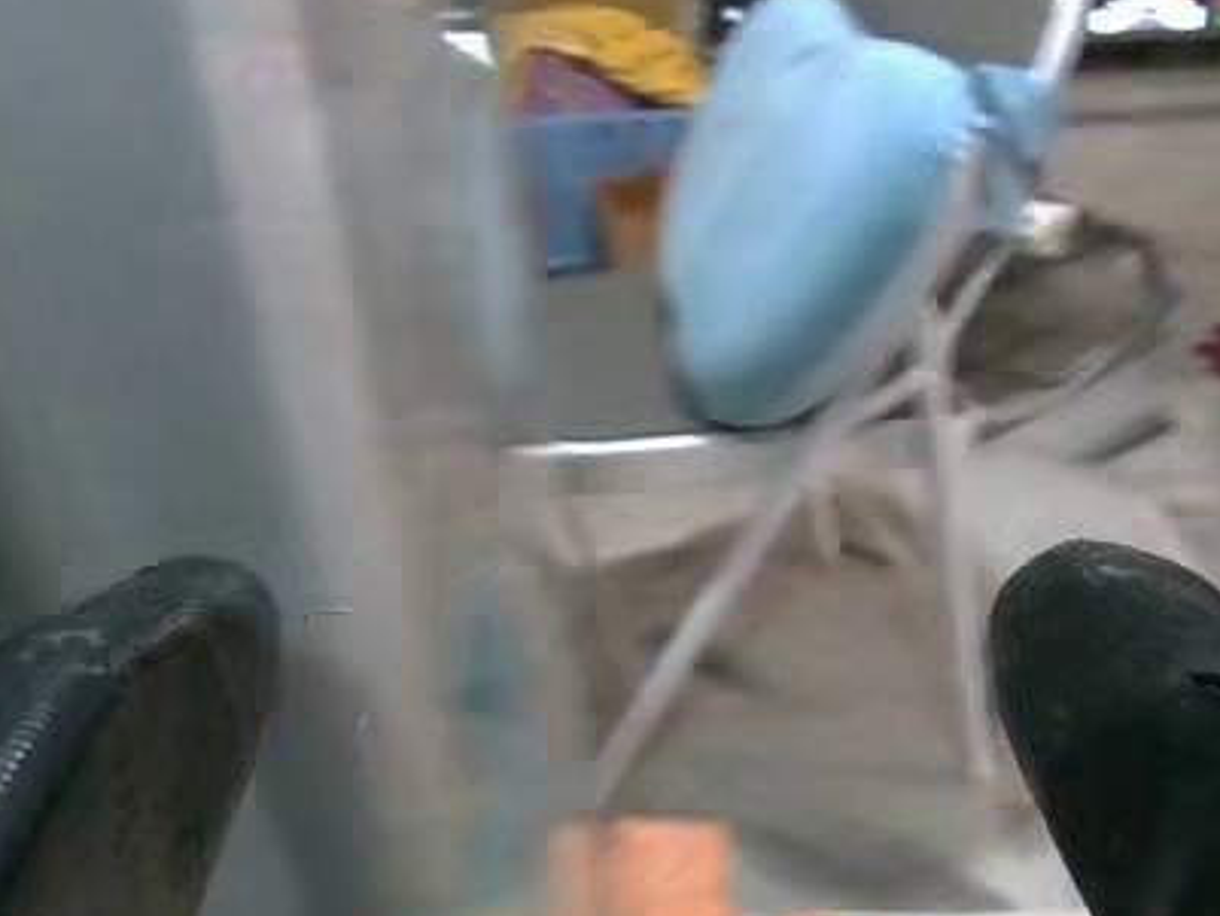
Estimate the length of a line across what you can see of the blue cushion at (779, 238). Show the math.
Physical size ≈ 28.0 cm
Edges: (680, 374), (920, 49)
Size in the image = sqrt((920 - 680)^2 + (374 - 49)^2) = 404 px
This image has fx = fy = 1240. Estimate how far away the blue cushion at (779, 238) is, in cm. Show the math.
Depth = focal length * physical size / size in the image = 1240 * 28.0 / 404 = 85.9 cm
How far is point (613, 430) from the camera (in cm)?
94.4
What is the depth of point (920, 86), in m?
0.839
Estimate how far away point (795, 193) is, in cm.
89.2
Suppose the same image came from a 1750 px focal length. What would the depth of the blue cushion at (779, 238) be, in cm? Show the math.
Depth = focal length * physical size / size in the image = 1750 * 28.0 / 404 = 121.3 cm
